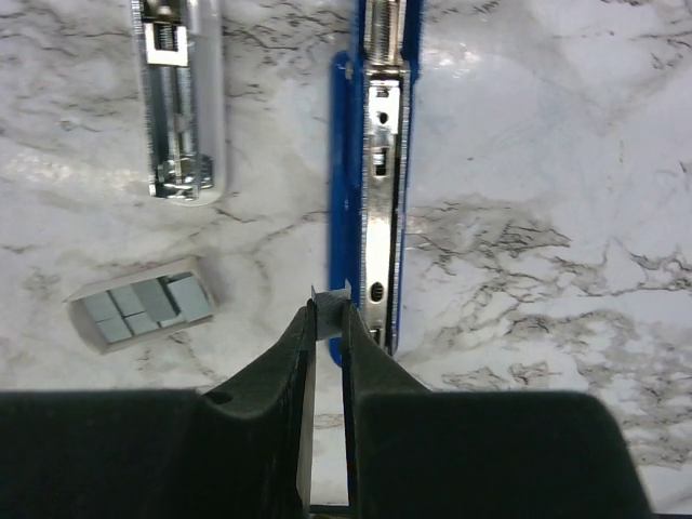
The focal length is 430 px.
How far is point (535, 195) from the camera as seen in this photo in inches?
8.00

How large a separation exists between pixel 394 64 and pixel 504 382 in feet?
0.637

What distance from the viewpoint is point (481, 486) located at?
0.030 meters

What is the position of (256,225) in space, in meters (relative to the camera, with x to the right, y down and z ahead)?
(-0.041, -0.016, 0.190)

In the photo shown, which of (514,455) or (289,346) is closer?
(514,455)

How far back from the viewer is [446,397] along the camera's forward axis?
0.034m

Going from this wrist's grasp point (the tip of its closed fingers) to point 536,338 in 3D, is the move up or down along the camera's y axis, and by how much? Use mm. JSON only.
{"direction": "down", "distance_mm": 25}

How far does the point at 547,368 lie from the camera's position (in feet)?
0.835

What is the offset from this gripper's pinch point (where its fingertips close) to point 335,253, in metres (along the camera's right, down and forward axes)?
(0.000, -0.023, 0.047)

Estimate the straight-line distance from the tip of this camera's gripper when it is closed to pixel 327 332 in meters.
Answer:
0.007

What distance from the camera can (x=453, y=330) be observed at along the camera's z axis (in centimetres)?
23.2

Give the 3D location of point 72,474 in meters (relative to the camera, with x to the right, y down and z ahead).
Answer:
(-0.020, 0.015, 0.030)

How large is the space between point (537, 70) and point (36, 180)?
0.694ft

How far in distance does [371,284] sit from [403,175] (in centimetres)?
4.8

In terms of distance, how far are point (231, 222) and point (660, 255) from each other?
0.745 ft

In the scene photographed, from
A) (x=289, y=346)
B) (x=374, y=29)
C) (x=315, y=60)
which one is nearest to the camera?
(x=289, y=346)

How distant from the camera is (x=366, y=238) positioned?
0.172 meters

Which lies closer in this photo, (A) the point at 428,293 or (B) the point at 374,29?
(B) the point at 374,29

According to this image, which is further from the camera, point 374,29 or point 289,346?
point 374,29

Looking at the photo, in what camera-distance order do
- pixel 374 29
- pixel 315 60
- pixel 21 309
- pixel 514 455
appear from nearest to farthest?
pixel 514 455 → pixel 374 29 → pixel 315 60 → pixel 21 309

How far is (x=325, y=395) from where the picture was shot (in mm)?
239

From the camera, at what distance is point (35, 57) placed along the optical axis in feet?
0.495

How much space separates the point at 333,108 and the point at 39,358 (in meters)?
0.183

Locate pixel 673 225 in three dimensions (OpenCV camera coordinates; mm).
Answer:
(172, -19, 223)

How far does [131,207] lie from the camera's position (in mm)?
179

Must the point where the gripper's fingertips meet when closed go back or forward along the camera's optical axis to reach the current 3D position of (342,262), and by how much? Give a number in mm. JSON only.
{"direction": "forward", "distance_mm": 45}

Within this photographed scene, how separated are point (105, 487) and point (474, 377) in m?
0.243
